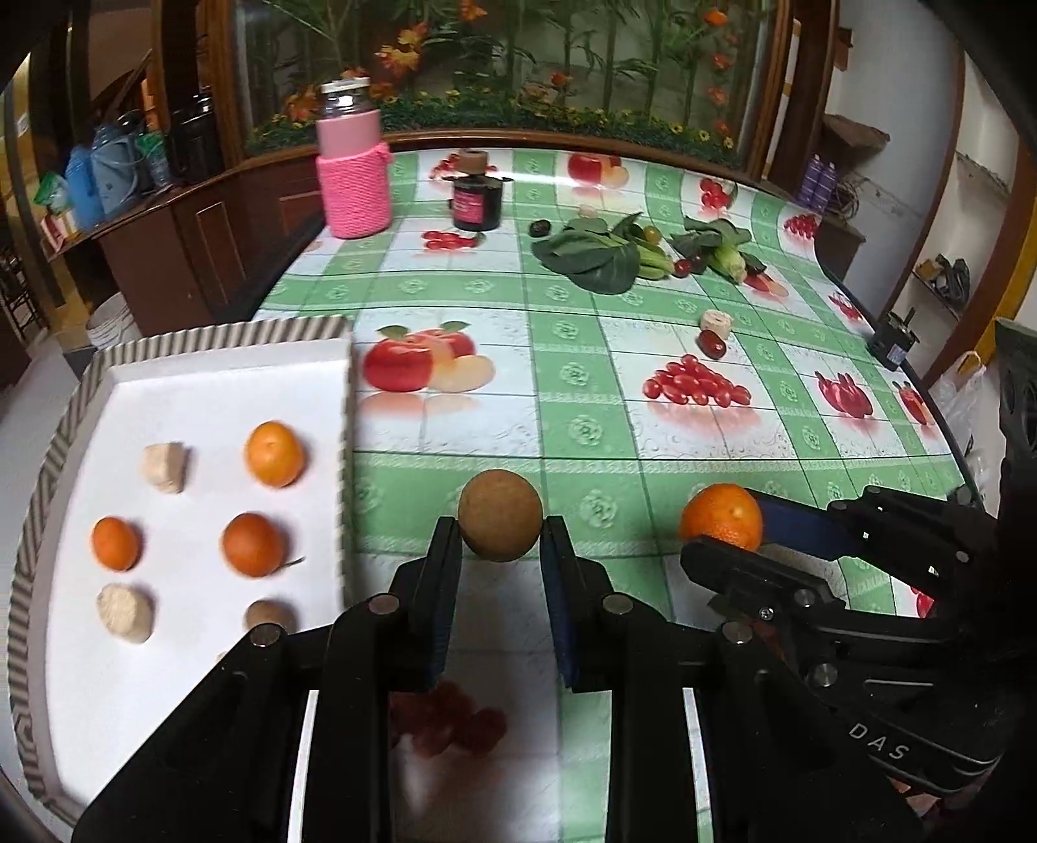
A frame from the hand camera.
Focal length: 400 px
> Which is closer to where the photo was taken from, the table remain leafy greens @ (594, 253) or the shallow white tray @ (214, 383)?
It looks like the shallow white tray is nearer.
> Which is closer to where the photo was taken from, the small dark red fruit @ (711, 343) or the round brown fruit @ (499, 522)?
It looks like the round brown fruit is nearer.
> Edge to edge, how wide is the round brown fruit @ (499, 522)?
Best guess: 2.5 cm.
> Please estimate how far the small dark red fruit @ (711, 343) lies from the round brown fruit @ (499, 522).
My estimate is 25.9 cm.
